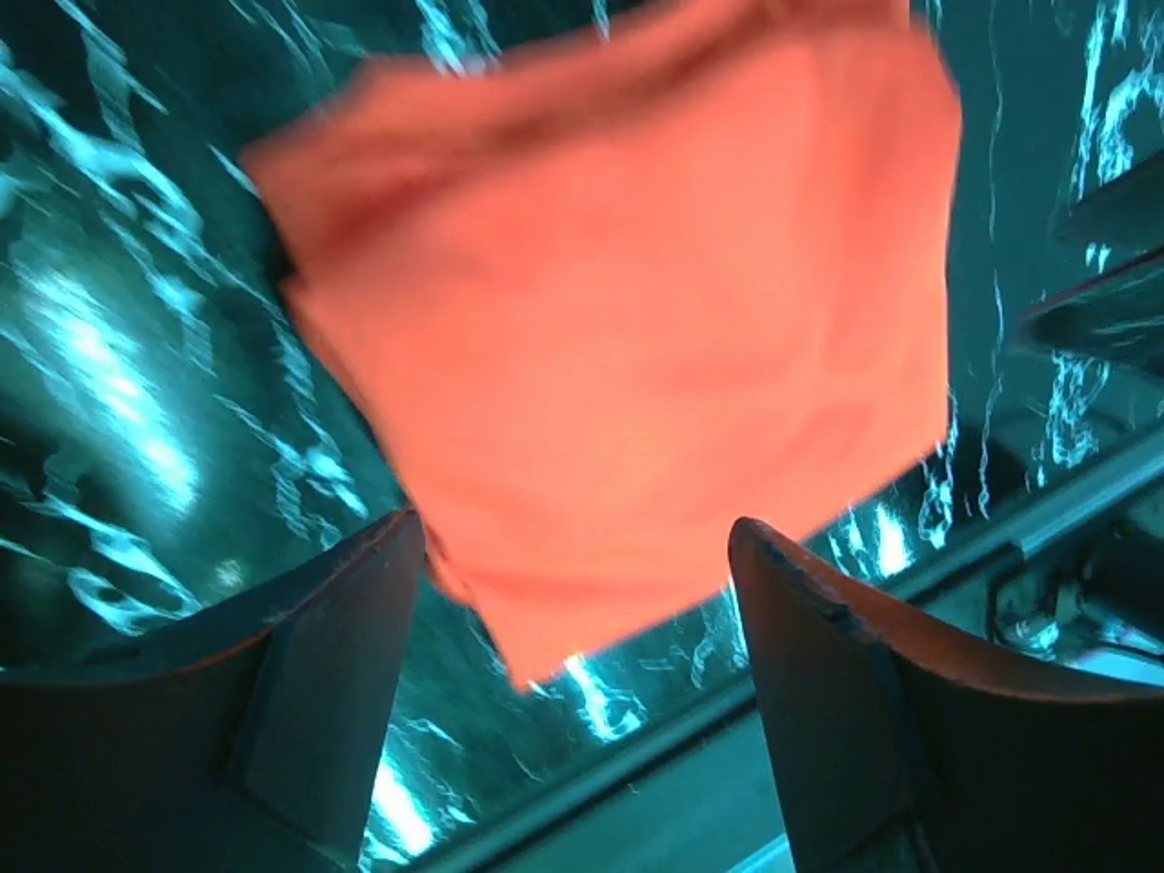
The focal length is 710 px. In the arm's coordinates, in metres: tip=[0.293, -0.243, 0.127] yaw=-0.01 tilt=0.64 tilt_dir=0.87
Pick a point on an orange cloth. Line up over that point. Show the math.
Orange cloth: at (621, 282)
Going straight down, the gripper lands at: (466, 417)
Error right in the image ≈ 0.054 m
Error up in the image ≈ 0.037 m
Image right, in the arm's axes = (cos(yaw), sin(yaw)) = (cos(-0.01), sin(-0.01)) = (1.000, -0.010)
Image up, in the arm's axes = (-sin(yaw), cos(yaw)) = (0.010, 1.000)
Move = error right * image right + error up * image up = 0.054 * (1.000, -0.010) + 0.037 * (0.010, 1.000) = (0.054, 0.036) m
Goal = tip + move = (0.293, -0.243) + (0.054, 0.036) = (0.347, -0.207) m
Length of the move = sqrt(0.054^2 + 0.036^2) = 0.065 m
Lined up to begin with (within 0.02 m)? 0.065 >= 0.02, so no
